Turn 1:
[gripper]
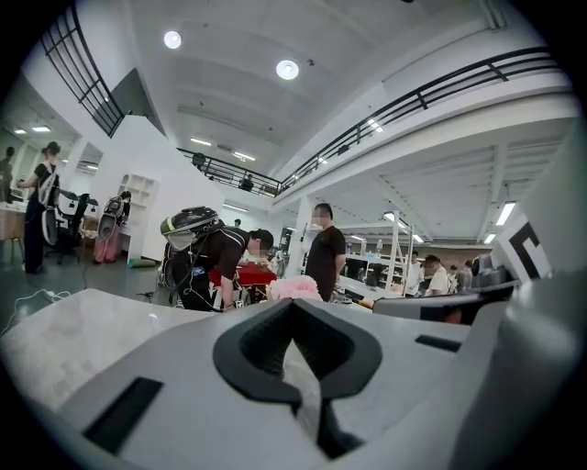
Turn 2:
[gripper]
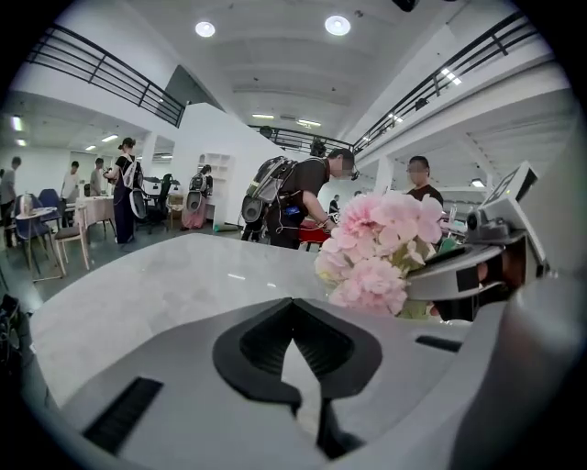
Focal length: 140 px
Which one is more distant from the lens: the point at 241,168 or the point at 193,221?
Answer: the point at 241,168
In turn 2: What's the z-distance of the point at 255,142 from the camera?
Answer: approx. 3.16 meters
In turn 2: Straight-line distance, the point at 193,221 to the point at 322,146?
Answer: approx. 4.90 meters
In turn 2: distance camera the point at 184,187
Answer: approx. 3.17 meters
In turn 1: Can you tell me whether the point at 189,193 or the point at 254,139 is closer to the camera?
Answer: the point at 189,193
